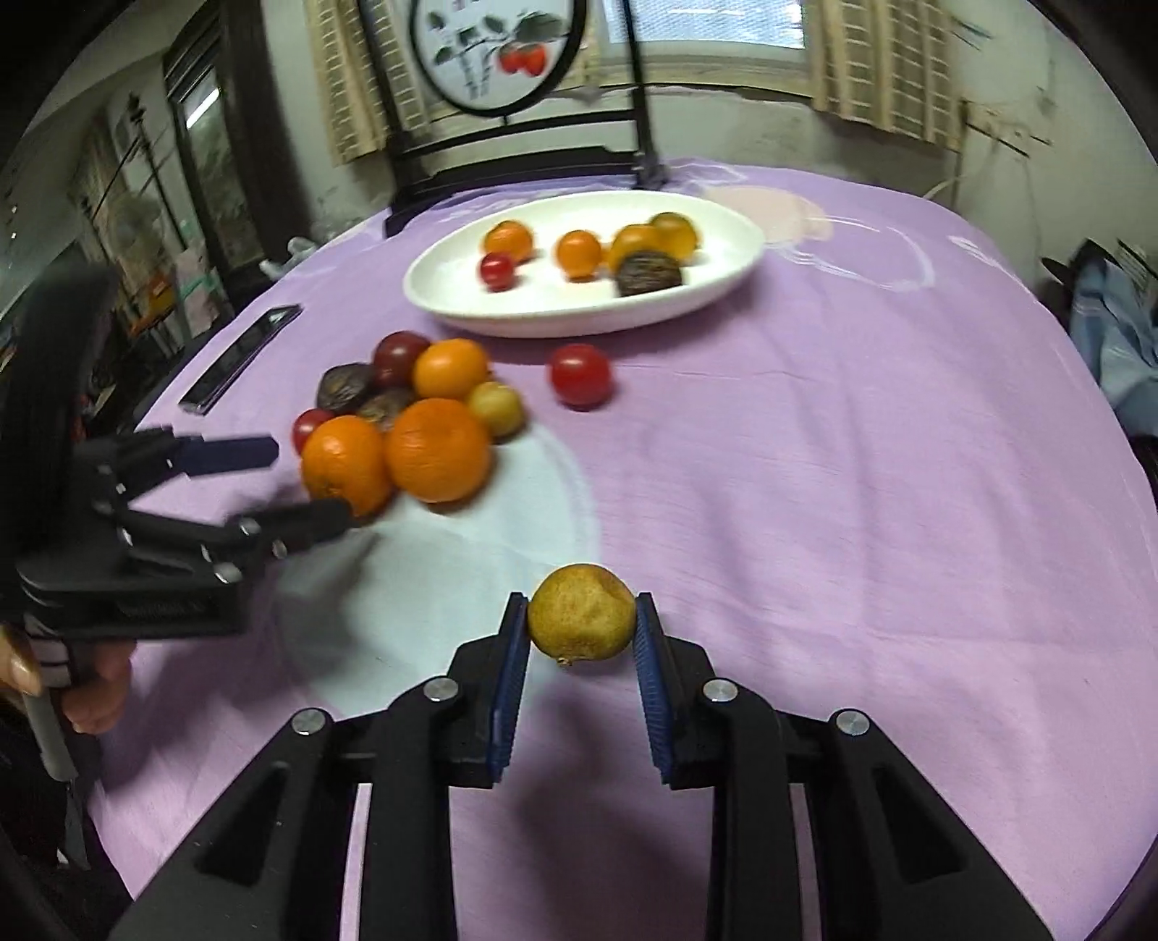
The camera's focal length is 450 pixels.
The small yellow fruit @ (580, 615) — how wide is it in reality? -> 0.028 m
If I drew a straight line from the small yellow fruit @ (580, 615) to the orange fruit @ (436, 446), how long would it be? -> 0.095 m
